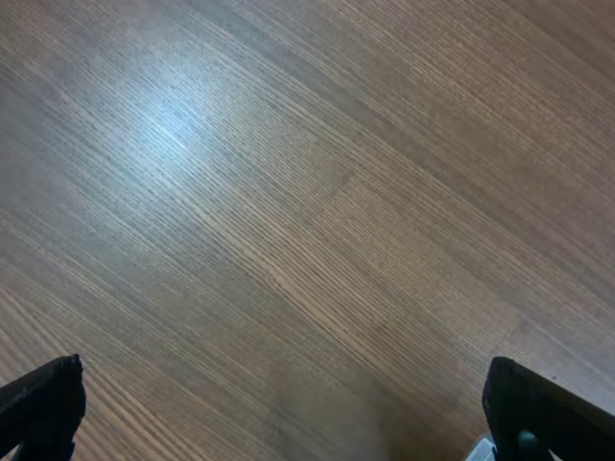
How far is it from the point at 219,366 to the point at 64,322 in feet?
0.373

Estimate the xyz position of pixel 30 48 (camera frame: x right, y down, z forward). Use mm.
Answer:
(-203, -134, 293)

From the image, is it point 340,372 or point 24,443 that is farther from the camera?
point 340,372

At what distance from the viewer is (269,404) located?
0.293 metres

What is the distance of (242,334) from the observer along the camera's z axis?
29.4 centimetres

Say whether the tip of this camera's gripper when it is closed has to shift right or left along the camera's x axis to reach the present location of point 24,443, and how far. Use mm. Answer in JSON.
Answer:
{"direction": "left", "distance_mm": 48}

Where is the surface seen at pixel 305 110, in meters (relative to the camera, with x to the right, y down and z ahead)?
(-0.002, -0.089, 0.309)

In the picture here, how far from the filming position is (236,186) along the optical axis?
30.0cm

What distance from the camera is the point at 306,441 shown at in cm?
29.4

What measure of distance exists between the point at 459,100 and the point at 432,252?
118 mm

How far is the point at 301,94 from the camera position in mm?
309

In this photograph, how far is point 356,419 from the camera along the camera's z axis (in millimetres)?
298

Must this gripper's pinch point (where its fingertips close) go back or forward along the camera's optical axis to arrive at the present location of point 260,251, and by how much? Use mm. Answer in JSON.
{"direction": "forward", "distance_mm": 204}

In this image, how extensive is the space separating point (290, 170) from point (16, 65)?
21.5cm

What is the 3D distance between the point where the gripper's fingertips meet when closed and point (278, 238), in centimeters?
20.8

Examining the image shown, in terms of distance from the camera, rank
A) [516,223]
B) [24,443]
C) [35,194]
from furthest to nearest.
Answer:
[516,223]
[35,194]
[24,443]

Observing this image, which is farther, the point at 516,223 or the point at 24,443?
the point at 516,223

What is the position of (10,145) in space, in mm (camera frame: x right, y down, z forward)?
(-214, -61, 287)

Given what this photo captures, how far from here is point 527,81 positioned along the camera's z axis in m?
0.326

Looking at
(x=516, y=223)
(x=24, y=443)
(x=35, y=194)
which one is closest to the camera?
(x=24, y=443)

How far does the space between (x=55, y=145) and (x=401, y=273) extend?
0.267 meters

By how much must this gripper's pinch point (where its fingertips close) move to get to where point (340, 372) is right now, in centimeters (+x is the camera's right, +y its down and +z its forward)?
(2.9, 6.7, 20.4)

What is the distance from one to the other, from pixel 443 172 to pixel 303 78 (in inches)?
4.97

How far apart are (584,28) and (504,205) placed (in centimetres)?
15.6

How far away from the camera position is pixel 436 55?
1.051 ft

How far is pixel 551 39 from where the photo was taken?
0.329m
